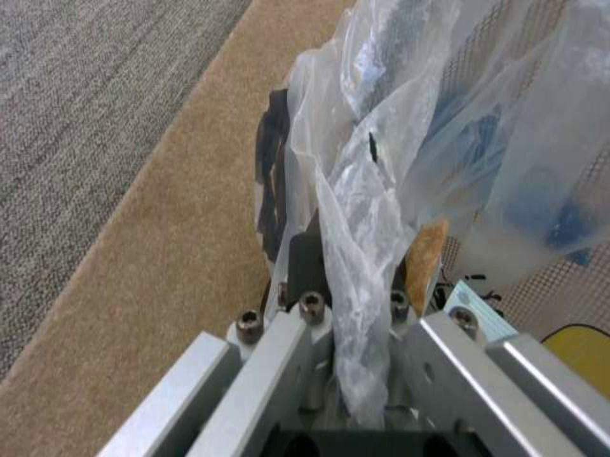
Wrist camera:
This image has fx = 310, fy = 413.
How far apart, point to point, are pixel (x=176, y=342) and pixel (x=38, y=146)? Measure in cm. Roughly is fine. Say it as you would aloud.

twenty-four centimetres

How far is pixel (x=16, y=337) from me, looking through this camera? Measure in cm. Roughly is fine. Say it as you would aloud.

twenty-seven centimetres

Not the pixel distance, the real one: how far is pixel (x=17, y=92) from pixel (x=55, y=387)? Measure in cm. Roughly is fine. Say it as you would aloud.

twenty-seven centimetres

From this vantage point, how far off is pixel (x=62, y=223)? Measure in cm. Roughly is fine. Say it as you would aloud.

thirty-two centimetres

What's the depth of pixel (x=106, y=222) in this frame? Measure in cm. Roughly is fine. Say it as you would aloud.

thirty-three centimetres

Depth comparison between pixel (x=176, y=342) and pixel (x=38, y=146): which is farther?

pixel (x=38, y=146)

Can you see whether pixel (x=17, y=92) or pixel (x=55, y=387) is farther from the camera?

pixel (x=17, y=92)

